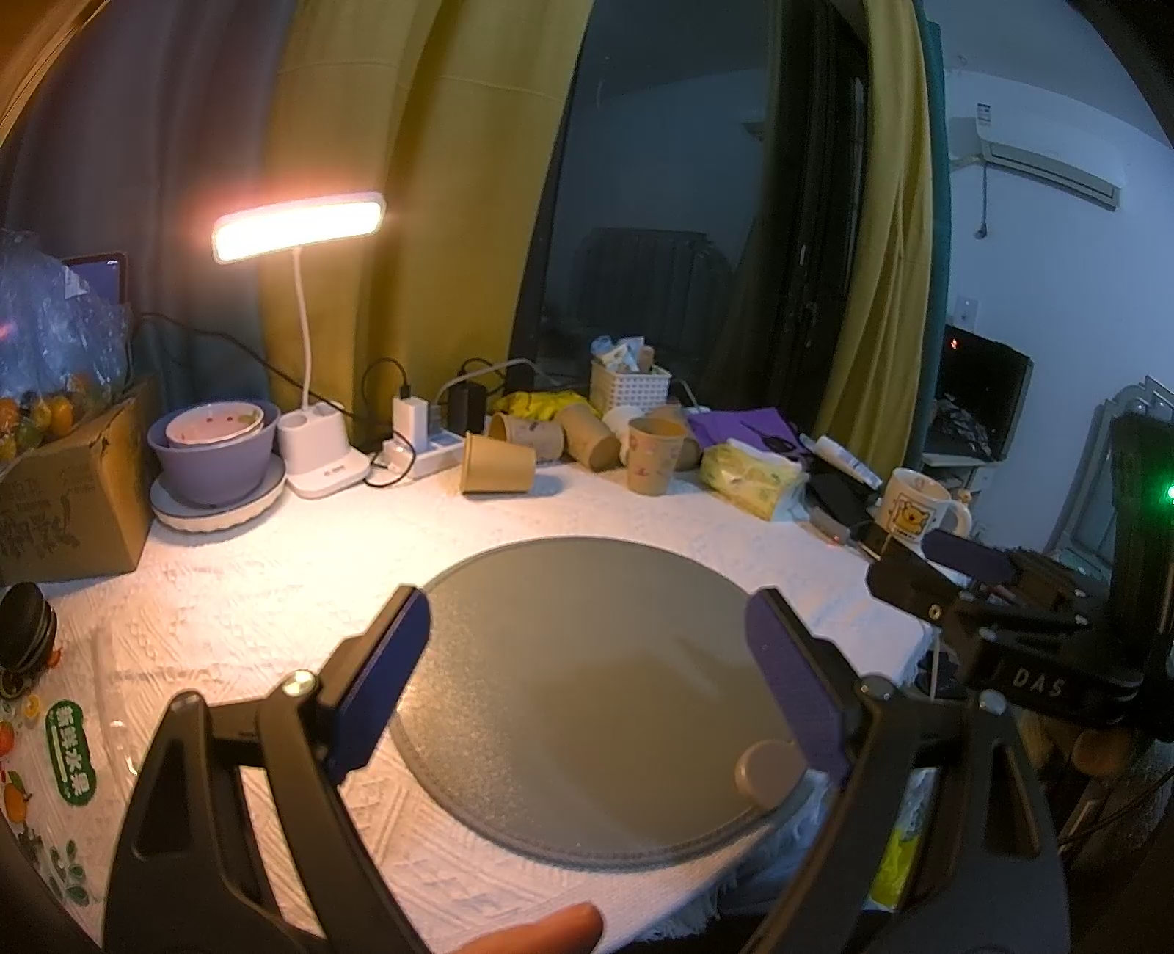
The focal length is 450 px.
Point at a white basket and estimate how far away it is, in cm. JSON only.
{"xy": [613, 389], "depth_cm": 64.4}
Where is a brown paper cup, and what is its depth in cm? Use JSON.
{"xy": [495, 465], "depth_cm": 48.6}
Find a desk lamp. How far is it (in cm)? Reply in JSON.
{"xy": [320, 455], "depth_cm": 46.8}
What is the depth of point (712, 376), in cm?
119.3
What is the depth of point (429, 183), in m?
0.425
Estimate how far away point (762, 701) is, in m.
0.277
